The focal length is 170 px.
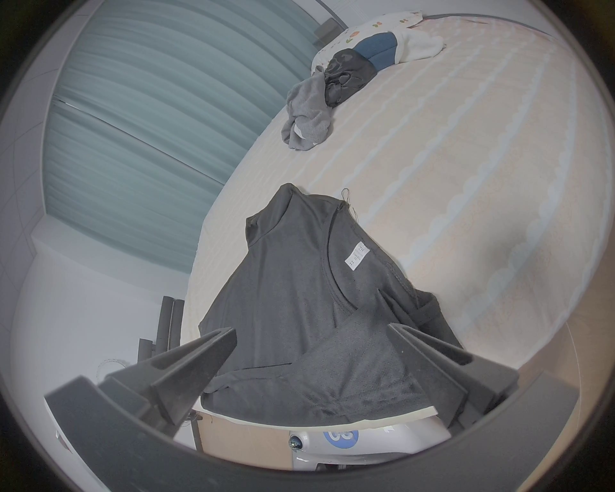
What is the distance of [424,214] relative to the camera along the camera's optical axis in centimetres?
15.2

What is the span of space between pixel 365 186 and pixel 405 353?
0.690ft

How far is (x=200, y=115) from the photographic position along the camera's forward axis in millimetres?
1046

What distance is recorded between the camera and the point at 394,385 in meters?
0.109

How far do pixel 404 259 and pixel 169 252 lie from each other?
267.2 cm

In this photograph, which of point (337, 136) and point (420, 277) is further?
point (337, 136)

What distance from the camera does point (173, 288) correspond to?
1933 mm

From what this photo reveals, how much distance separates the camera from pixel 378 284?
0.158 metres

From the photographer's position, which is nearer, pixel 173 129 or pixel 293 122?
pixel 293 122

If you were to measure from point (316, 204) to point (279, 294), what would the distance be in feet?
0.522

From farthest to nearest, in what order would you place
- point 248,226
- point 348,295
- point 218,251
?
point 218,251 > point 248,226 > point 348,295

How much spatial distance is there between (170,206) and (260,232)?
6.180 ft

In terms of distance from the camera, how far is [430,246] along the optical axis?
13.9 cm

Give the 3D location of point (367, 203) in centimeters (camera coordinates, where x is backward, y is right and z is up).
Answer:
(-21.0, 8.1, 5.7)

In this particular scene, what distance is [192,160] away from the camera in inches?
50.81

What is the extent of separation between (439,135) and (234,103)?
5.326ft

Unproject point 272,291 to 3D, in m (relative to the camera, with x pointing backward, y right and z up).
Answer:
(-0.280, -0.060, -0.079)

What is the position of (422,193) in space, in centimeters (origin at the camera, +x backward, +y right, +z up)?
(-15.9, 13.0, 6.0)

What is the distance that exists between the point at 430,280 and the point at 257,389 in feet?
1.002

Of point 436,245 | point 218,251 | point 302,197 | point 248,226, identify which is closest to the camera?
point 436,245

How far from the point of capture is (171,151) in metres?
1.157

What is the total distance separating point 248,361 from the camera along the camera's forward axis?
264 mm

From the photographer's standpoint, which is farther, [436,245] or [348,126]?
[348,126]
